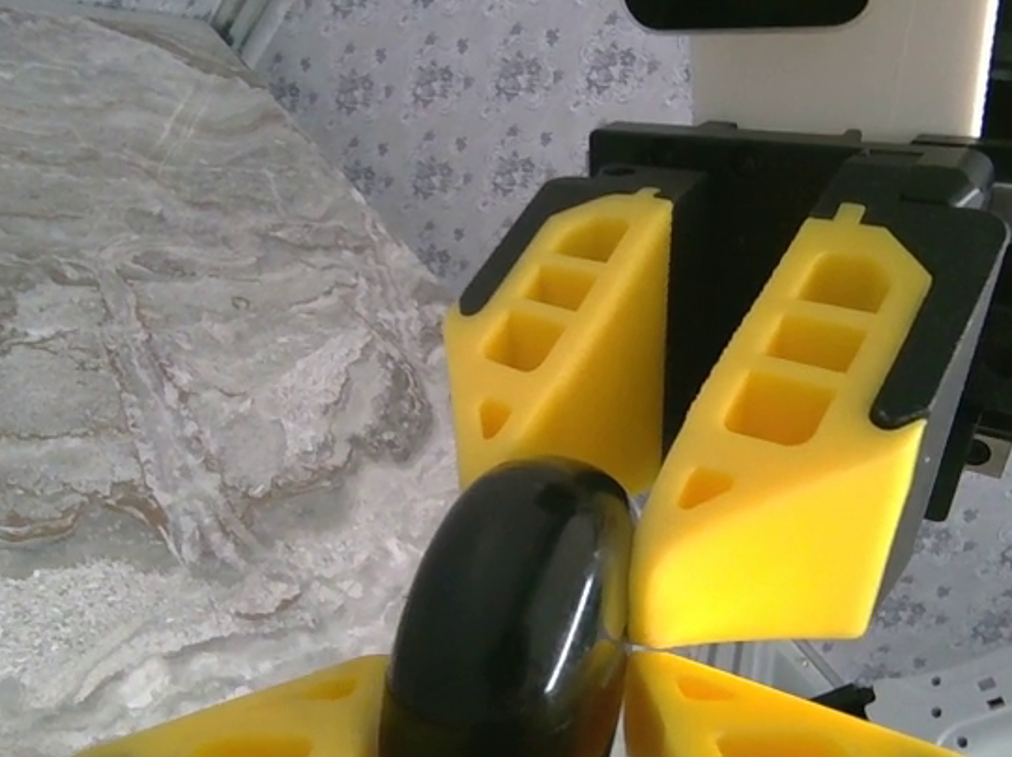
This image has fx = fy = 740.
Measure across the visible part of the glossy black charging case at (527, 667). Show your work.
Real size ~ 2.5 cm
Endpoints: (393, 650), (621, 679)
Size in pixels = sqrt((621 - 393)**2 + (679 - 650)**2) = 230 px
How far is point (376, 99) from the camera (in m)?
0.73
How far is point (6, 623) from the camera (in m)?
0.29
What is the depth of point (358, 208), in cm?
66.8
